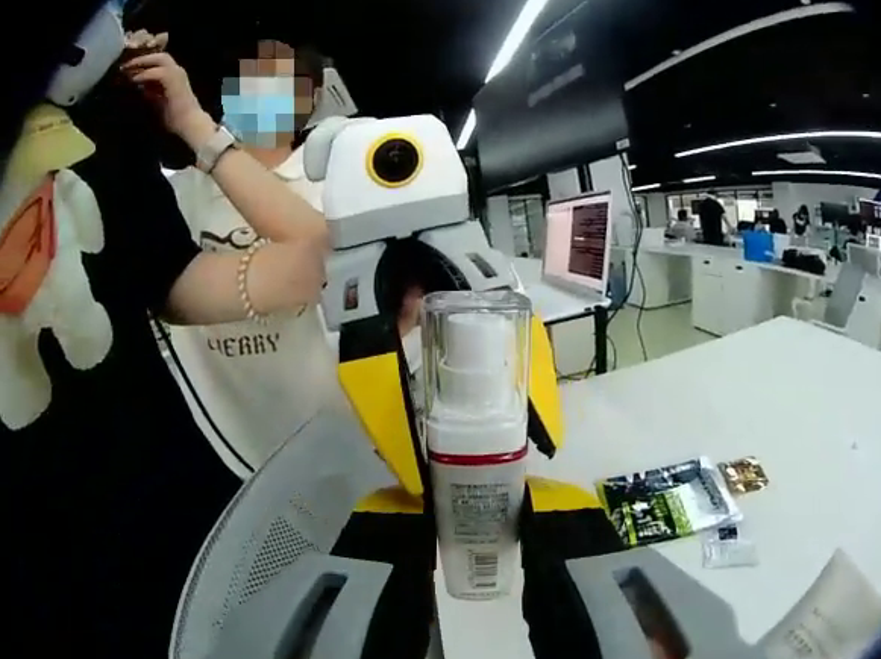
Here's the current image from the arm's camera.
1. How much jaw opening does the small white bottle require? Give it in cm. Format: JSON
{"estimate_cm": 2.7}
